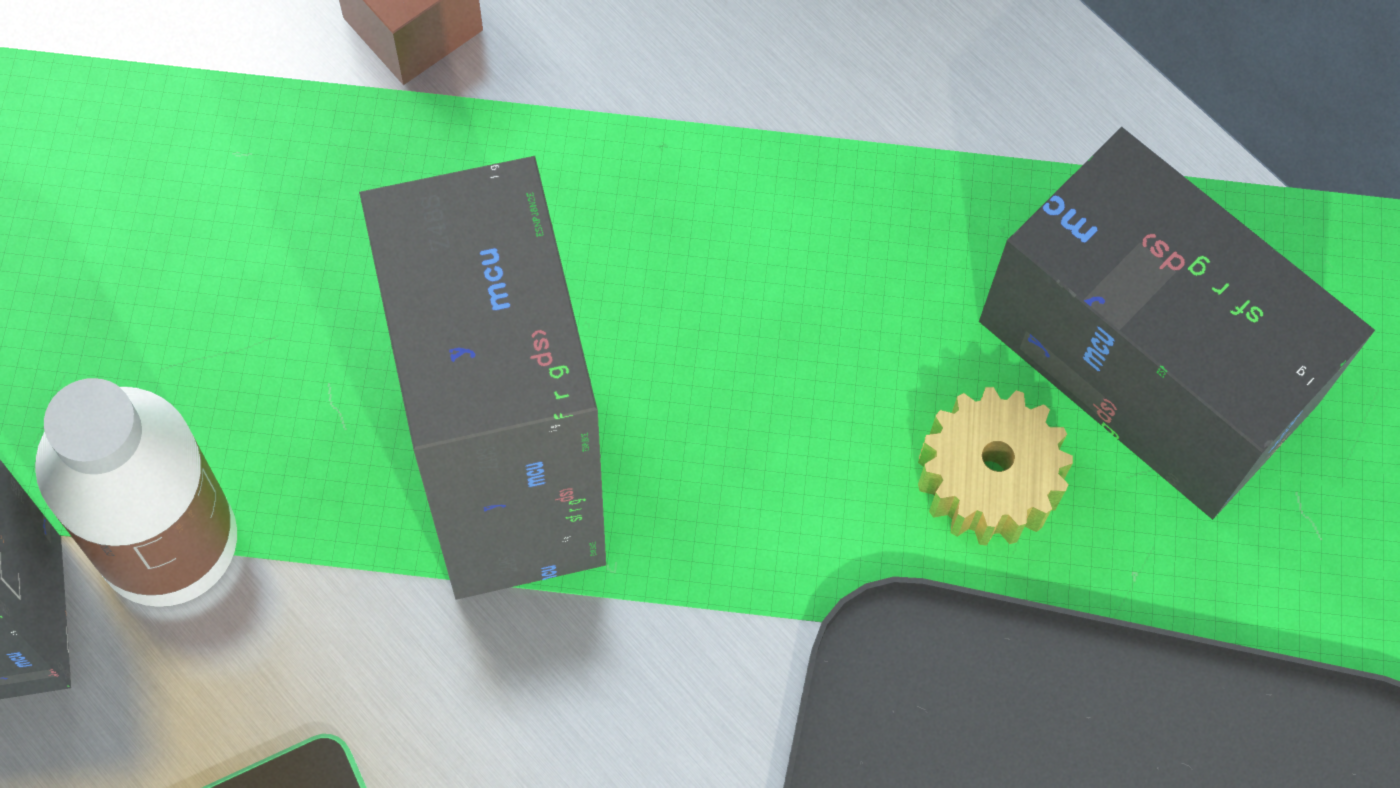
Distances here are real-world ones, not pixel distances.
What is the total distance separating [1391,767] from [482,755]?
1.128 ft

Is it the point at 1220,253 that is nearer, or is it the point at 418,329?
the point at 418,329

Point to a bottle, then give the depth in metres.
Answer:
[135,492], 0.761 metres

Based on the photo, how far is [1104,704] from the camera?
2.762 feet

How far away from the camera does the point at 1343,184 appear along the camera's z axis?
4.285 ft

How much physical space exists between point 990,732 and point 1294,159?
61.4 cm

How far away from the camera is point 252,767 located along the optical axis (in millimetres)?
822

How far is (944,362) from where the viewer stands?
89.7 centimetres

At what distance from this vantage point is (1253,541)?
0.871m

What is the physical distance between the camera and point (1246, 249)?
83.2 cm

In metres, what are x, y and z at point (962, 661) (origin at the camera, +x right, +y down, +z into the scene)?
(0.101, 0.103, 0.847)

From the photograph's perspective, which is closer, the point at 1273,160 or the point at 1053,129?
the point at 1053,129

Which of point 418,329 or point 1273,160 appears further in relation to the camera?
point 1273,160

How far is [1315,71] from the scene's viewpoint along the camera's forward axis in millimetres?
1255

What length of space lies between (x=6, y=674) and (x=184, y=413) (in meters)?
0.129

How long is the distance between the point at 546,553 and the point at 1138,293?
0.794 ft

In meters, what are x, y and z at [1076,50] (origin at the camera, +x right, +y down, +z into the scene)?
(0.163, -0.148, 0.954)

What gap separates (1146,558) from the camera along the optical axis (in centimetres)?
86.7
